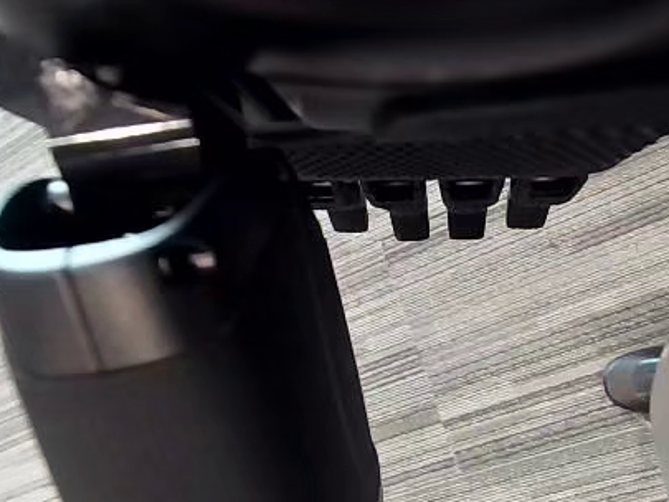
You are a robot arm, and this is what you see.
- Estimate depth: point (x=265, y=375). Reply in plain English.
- In camera coordinates, point (x=265, y=375) has a depth of 2.0 inches.
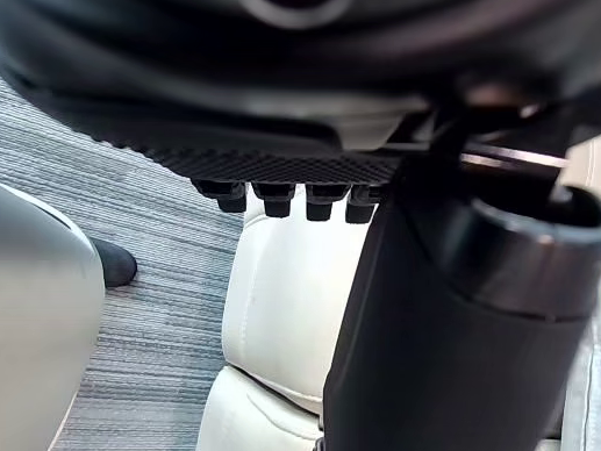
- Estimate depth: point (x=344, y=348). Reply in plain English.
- In camera coordinates, point (x=344, y=348) has a depth of 2.7 inches.
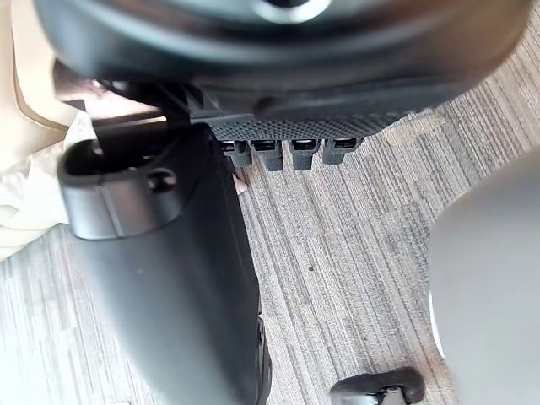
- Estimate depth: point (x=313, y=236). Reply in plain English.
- In camera coordinates, point (x=313, y=236) has a depth of 24.8 inches.
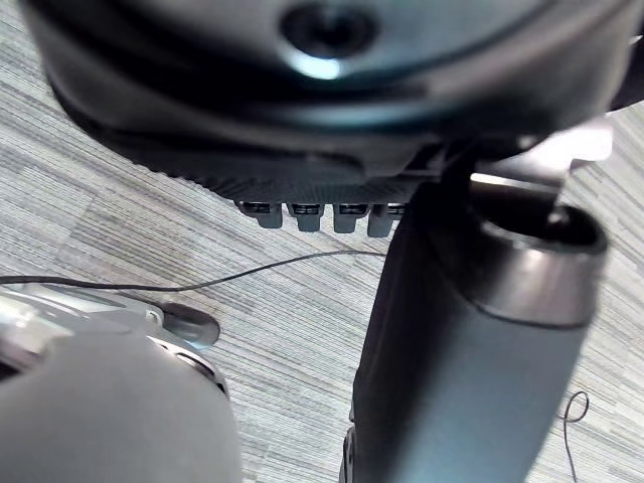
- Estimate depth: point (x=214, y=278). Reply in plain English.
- In camera coordinates, point (x=214, y=278) has a depth of 21.8 inches.
